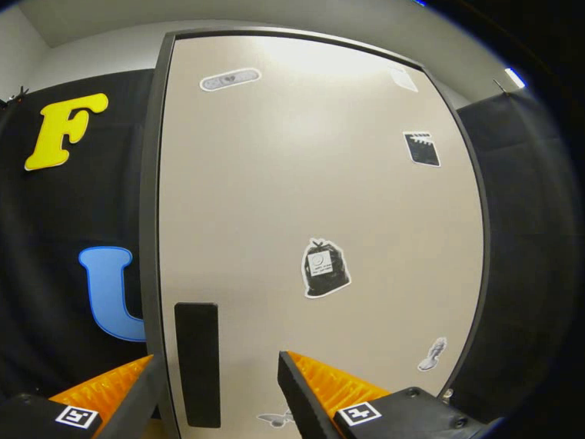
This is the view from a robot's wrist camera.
What's the depth to the beige shoe cabinet door at pixel (323, 217), in millimetres? Just the number. 210
Figure out whether pixel (353, 105) or pixel (275, 298) is nearer the camera. pixel (275, 298)
What margin of depth does pixel (385, 111) have over pixel (334, 303), in millimetres? Just the number. 49
Work out how much farther pixel (128, 295) lies from the camera than pixel (405, 223) does. Measure in millimetres. Just the number. 262
From this vantage point, how far off is pixel (94, 176), in millimetres? Just the number. 525
